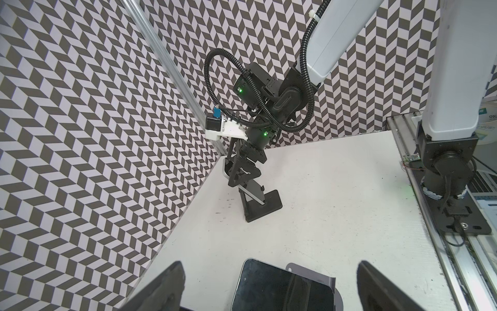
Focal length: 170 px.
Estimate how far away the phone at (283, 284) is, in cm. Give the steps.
True span ≈ 13.2 cm
Edges: (238, 284), (324, 284)
Apparent span = 324 - 238 = 86 px
Depth = focal length · true span / apparent span = 170 · 13.2 / 86 = 26.1 cm
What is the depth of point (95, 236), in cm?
45.5
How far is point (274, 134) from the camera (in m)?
0.40
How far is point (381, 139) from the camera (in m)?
0.55
